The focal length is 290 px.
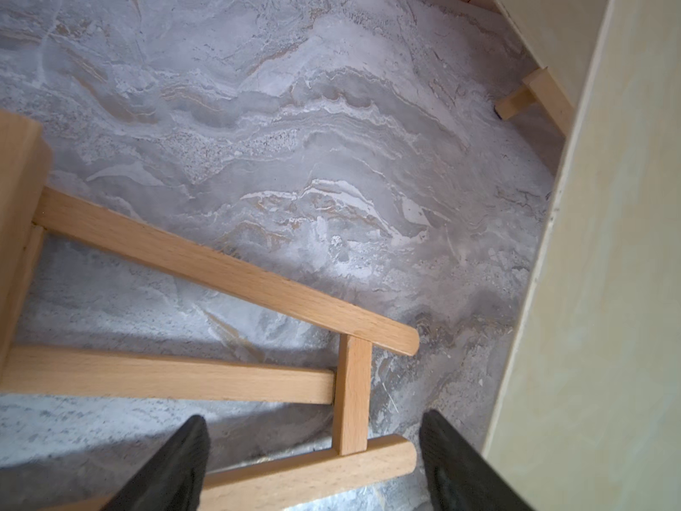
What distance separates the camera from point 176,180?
172mm

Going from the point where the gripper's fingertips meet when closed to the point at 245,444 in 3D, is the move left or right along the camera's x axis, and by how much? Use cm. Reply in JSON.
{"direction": "left", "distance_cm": 5.0}

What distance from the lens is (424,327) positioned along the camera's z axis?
254 mm

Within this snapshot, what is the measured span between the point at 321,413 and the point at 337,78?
24.9 centimetres

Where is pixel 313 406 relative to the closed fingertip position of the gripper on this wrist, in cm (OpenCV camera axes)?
(-1.1, 4.4, 9.9)

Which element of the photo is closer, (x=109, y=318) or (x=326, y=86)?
(x=109, y=318)

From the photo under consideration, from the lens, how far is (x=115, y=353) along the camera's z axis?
0.447 ft

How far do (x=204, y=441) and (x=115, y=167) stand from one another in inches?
6.00

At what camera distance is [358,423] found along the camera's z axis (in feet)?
0.59

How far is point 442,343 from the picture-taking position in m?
0.26

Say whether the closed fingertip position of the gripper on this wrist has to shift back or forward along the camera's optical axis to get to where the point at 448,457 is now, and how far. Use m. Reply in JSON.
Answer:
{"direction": "back", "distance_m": 0.018}

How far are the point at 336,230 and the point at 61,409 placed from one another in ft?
0.61

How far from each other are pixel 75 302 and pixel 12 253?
3.9 centimetres

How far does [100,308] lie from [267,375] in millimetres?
97

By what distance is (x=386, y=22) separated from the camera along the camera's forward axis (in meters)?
0.29

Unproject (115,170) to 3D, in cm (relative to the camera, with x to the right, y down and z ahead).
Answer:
(-13.1, -4.6, 15.6)

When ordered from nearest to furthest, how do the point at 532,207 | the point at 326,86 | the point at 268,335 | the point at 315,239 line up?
the point at 268,335 < the point at 315,239 < the point at 326,86 < the point at 532,207

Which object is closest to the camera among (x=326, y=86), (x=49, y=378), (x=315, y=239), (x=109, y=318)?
(x=49, y=378)

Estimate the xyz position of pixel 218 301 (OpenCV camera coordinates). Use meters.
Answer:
(-0.078, 0.027, 0.173)

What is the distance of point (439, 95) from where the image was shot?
311 millimetres

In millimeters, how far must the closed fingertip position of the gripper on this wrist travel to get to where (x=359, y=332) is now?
88

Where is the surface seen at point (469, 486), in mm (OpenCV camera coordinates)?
(29, 49, 67)

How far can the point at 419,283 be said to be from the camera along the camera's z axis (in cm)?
25.8

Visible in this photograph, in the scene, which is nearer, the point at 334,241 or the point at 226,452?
the point at 226,452

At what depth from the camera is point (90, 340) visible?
0.14 meters

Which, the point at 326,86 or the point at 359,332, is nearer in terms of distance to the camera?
the point at 359,332

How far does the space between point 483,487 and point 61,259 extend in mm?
197
